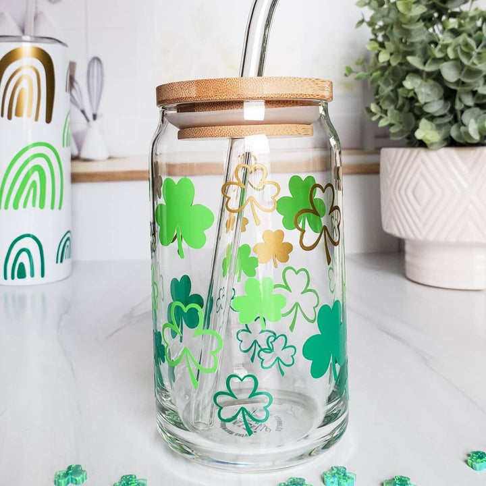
Question: Estimate how far from the lens the plastic clover confetti at [398, 481] is.
Answer: 364 millimeters

Question: Nearer to camera: the surface at [83, 340], or the wooden lid at [244, 90]?
Answer: the wooden lid at [244, 90]

Question: Could you figure out which of the surface at [294, 301] and the surface at [381, 385] is farther away?
Answer: the surface at [381, 385]

Question: Need depth of the glass tumbler at [247, 272] from the camera.
Answer: 375 millimeters

Question: What distance separates the surface at [238, 227] from the camera?
Answer: 376 millimeters

Question: Can you estimate how far the glass tumbler at [247, 272] is from the plastic clover confetti at [398, 481]?
Answer: 97 millimeters

